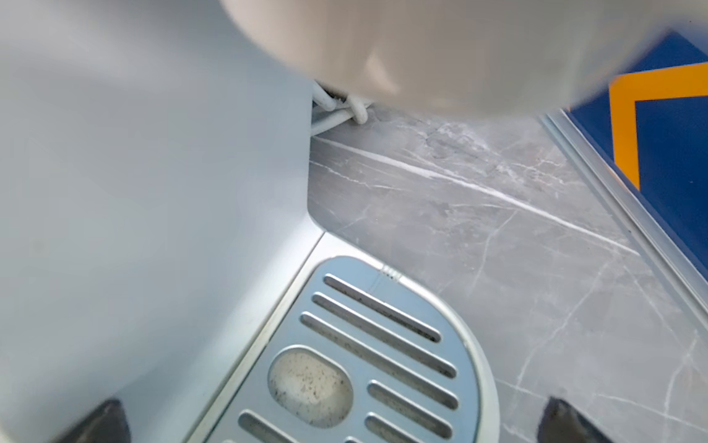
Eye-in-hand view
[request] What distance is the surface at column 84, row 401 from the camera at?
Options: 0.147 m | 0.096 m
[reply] 0.096 m
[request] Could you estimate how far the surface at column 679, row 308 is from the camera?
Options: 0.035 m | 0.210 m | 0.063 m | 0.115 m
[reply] 0.210 m
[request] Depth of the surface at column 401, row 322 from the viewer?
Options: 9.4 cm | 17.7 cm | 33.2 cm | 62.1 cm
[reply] 17.7 cm
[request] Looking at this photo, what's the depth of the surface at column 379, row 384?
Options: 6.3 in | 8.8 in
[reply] 6.3 in
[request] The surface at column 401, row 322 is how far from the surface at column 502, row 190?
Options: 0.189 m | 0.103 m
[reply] 0.103 m
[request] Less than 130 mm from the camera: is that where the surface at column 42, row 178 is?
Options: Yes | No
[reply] Yes
